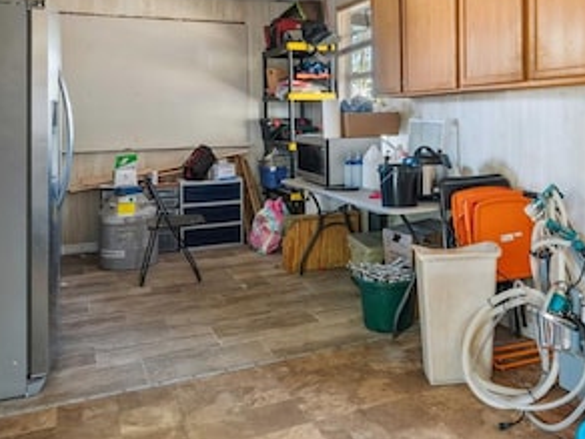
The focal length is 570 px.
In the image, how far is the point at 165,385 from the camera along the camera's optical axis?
125 inches

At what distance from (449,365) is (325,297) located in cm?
151

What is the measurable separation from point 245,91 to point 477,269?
13.8ft

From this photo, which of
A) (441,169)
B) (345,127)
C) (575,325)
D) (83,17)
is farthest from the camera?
(83,17)

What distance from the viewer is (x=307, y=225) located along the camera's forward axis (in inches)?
200

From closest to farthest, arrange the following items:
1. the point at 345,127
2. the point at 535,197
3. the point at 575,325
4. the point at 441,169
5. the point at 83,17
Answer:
the point at 575,325
the point at 535,197
the point at 441,169
the point at 345,127
the point at 83,17

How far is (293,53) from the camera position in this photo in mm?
5870

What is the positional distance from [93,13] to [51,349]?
3.74m

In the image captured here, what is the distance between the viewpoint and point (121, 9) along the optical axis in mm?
5880

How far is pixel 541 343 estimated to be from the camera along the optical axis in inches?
103

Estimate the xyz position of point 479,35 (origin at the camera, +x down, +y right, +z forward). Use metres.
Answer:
(-1.05, 1.07, 3.03)

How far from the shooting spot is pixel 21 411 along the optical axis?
9.85 feet

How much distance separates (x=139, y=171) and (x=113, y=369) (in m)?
3.11

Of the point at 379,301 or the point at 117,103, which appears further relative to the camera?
the point at 117,103

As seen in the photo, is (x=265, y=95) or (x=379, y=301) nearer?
(x=379, y=301)

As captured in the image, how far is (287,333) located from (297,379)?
2.04 ft

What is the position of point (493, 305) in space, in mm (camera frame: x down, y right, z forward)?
(429, 1032, 2862)

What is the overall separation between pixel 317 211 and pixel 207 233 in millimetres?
1203

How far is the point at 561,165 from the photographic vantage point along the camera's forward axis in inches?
118

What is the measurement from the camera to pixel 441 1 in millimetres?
3310

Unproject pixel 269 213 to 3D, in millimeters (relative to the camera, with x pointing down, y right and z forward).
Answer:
(-86, -193, 5727)

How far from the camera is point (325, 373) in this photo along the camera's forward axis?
3.16 m

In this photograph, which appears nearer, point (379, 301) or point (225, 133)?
point (379, 301)
